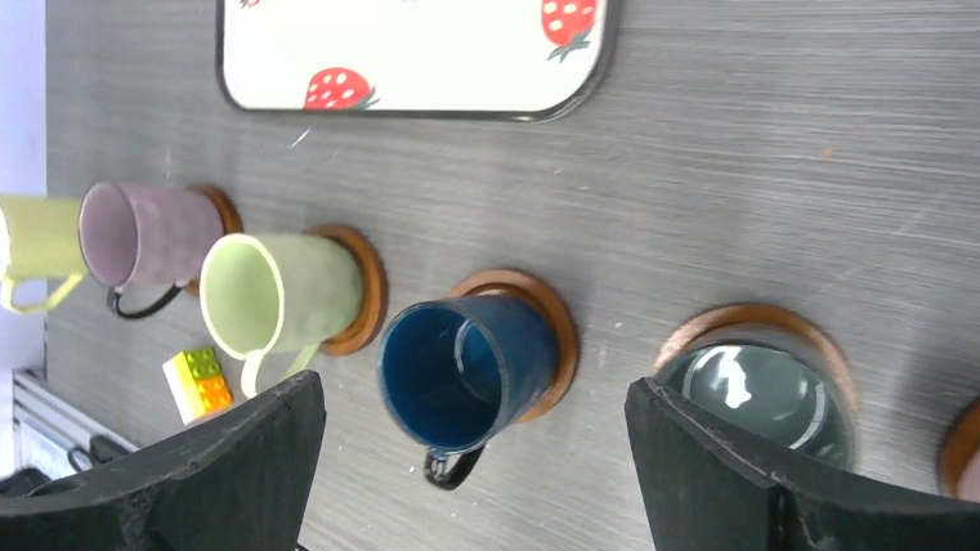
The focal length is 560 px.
To grasp the dark blue cup at <466, 357>, the gripper must open about 107 mm.
The estimated distance from the pink cup at <148, 225> to the dark blue cup at <466, 357> is 284 mm.
When the coaster at <517, 283> and the pink cup at <148, 225> are compared by distance to the camera, the closer is the coaster.
